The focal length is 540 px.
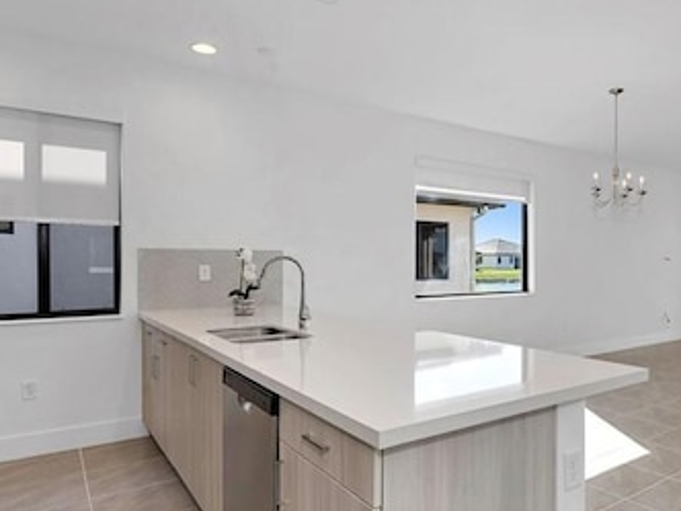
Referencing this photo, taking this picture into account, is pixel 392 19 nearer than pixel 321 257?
Yes

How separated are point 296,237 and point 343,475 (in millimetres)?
3515

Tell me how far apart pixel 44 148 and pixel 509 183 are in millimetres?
4324

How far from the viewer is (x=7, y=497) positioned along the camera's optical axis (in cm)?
326

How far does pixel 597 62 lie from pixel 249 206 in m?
2.86

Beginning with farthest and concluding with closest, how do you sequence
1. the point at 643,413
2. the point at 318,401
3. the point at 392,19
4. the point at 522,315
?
the point at 522,315 → the point at 643,413 → the point at 392,19 → the point at 318,401

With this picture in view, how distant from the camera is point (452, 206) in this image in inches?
230

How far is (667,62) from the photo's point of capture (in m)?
3.63

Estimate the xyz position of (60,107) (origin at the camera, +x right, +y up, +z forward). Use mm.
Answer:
(-1726, 930, 4080)

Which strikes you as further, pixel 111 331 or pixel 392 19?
pixel 111 331

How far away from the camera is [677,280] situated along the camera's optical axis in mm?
7648

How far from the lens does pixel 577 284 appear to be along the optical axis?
6508mm

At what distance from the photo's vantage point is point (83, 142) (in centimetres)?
419

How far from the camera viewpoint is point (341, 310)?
16.1 feet

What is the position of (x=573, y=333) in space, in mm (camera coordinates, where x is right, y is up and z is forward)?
(3005, -1003, 6455)

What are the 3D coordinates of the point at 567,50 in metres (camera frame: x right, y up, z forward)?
(1.58, 1.41, 3.59)

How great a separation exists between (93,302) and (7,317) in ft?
1.54

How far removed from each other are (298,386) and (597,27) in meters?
2.99

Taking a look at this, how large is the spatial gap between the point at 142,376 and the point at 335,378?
2.89m

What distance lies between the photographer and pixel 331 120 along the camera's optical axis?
494cm

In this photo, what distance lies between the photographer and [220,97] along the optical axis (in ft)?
14.8

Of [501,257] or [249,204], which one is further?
[501,257]

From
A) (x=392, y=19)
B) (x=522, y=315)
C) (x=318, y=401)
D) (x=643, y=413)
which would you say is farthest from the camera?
(x=522, y=315)
